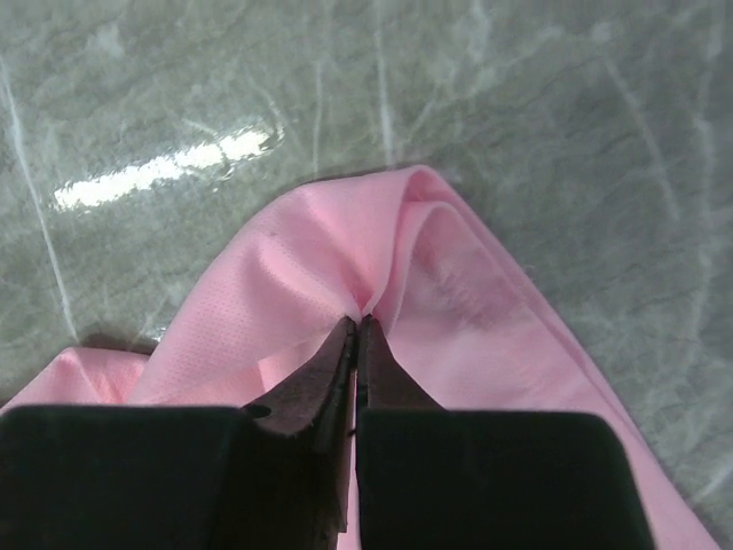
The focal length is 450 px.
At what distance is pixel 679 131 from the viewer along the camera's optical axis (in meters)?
0.134

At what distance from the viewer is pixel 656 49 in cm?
12.6

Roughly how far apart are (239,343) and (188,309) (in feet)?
0.066

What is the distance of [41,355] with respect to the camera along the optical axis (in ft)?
0.553

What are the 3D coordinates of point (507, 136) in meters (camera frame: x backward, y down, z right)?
(-0.136, -0.041, 0.040)

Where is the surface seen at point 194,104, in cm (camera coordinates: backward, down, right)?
(-13.5, -5.1, -5.5)

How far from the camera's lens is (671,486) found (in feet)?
0.604

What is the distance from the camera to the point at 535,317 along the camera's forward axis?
15.7cm

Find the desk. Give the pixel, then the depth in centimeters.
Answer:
(550, 126), 13.5 centimeters

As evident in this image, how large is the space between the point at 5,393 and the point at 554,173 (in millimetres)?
219

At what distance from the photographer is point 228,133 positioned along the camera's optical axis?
0.451ft

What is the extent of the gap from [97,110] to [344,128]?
0.075 m

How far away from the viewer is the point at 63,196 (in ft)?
0.479

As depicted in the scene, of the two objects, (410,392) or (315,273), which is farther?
(315,273)

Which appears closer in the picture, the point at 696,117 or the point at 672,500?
the point at 696,117

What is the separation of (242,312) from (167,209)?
0.042 meters

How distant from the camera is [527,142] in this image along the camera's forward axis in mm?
136
